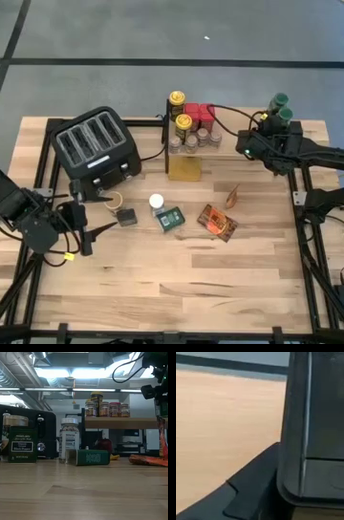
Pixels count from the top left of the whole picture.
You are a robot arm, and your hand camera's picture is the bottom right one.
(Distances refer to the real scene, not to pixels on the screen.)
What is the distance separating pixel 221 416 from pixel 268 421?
0.098 ft

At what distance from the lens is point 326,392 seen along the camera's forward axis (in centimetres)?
8.7

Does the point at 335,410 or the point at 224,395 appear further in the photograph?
the point at 224,395

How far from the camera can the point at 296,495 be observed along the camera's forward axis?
73 mm

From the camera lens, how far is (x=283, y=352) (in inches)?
69.34

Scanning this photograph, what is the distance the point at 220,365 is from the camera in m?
1.64

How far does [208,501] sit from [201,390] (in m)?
0.17

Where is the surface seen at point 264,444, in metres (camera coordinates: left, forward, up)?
(-0.003, 0.199, -0.005)

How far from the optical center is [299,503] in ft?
0.24

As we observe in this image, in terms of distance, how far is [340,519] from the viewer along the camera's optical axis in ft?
0.26

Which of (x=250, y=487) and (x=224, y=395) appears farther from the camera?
(x=224, y=395)

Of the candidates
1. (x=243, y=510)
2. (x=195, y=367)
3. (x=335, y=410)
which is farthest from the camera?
(x=195, y=367)

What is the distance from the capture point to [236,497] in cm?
6.8

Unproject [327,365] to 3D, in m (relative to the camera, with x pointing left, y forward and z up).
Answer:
(-0.020, 0.091, 0.021)

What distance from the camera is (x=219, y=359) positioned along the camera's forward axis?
1664 mm

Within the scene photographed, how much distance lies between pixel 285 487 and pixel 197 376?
0.17 metres

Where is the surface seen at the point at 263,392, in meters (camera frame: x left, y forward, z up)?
(-0.003, 0.227, 0.031)

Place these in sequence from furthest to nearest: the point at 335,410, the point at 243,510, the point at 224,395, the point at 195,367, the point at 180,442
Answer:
the point at 195,367
the point at 224,395
the point at 180,442
the point at 335,410
the point at 243,510

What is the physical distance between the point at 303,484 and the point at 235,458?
0.12 meters

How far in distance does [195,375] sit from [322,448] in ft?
0.56

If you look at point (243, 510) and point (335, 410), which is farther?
point (335, 410)

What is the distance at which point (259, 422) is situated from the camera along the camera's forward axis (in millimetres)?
209
